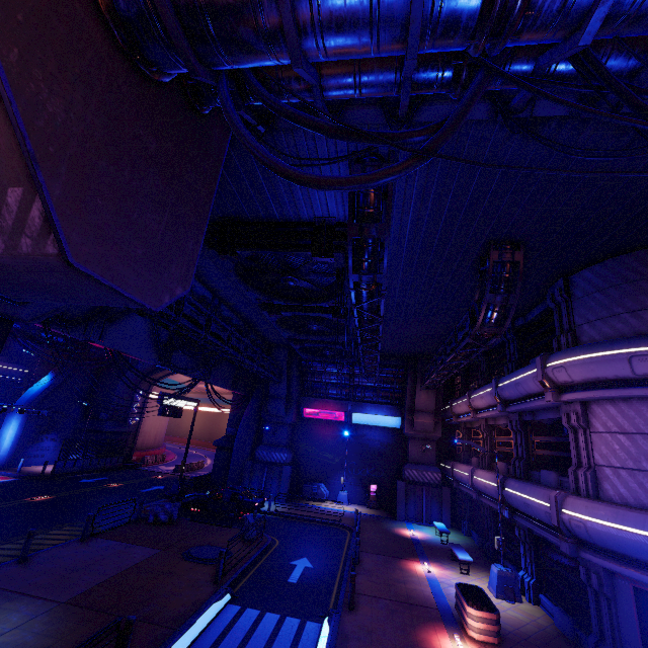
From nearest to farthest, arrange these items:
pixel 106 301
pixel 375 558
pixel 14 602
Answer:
pixel 106 301 < pixel 14 602 < pixel 375 558

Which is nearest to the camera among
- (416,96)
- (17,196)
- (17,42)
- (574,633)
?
(17,42)

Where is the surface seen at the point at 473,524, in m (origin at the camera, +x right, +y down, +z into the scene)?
(10.45, 14.06, 22.67)

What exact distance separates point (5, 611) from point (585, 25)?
57.5 feet

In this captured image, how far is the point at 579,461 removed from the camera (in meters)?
11.1

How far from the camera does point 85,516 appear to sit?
18297 mm

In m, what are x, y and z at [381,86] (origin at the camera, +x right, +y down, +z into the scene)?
(0.98, -4.05, 5.53)

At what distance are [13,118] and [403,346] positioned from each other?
24.0 meters

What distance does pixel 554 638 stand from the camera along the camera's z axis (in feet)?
36.1

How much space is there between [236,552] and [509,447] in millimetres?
14665

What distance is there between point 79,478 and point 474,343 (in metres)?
33.0

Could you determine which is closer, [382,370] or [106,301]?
[106,301]

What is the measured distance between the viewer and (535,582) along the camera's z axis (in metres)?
13.5

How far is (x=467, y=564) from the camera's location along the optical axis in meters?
15.8

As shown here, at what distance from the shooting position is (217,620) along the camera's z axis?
33.5ft

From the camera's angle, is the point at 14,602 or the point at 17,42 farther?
the point at 14,602

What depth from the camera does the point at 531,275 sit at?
1323 centimetres

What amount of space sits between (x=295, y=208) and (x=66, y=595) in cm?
1439

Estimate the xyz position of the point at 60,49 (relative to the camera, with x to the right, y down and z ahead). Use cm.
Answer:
(-300, -313, 369)

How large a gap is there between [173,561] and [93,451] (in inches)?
931

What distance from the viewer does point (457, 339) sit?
15.3m

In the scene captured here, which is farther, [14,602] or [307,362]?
[307,362]

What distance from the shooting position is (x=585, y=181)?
335 inches
